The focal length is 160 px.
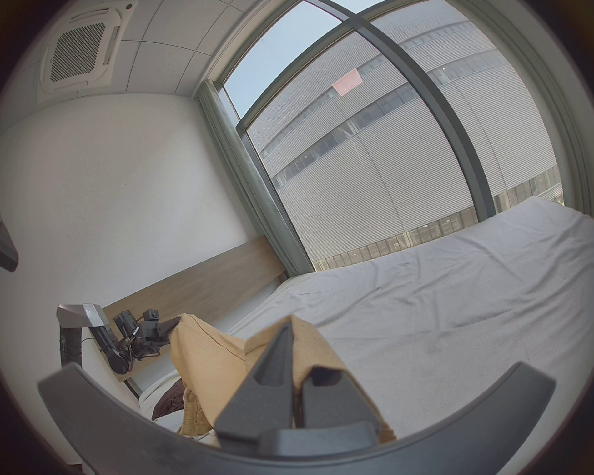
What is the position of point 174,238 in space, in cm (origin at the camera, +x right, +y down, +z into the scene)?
(-88.5, 0.5, 100.1)

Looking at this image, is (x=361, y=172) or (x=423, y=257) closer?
(x=423, y=257)

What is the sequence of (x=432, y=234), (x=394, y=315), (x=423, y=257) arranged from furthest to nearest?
(x=432, y=234)
(x=423, y=257)
(x=394, y=315)

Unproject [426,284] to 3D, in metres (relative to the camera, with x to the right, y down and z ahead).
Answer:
(0.488, 0.176, 0.495)

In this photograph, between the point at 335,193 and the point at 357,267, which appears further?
the point at 335,193

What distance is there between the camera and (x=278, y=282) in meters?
1.53

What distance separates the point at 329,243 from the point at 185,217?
3.939 feet

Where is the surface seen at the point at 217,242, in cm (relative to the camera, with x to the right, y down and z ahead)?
(-65.2, 4.2, 124.9)

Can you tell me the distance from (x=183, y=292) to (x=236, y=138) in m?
1.38

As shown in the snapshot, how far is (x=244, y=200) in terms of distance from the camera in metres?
1.53

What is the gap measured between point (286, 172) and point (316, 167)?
0.31 meters

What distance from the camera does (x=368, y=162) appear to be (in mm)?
1026

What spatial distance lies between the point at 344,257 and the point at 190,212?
4.342 ft

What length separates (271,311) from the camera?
3.165 feet

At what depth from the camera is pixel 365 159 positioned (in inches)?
40.37

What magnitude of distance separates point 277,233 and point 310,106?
43.84 inches

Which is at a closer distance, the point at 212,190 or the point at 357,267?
the point at 357,267

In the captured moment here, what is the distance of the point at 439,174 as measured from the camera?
31.03 inches

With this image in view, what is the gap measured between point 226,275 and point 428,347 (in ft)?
3.91

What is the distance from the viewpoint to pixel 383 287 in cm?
64.7

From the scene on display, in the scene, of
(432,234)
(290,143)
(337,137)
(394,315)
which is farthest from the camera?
(290,143)

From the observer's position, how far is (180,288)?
86.2 cm

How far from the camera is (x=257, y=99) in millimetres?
1234
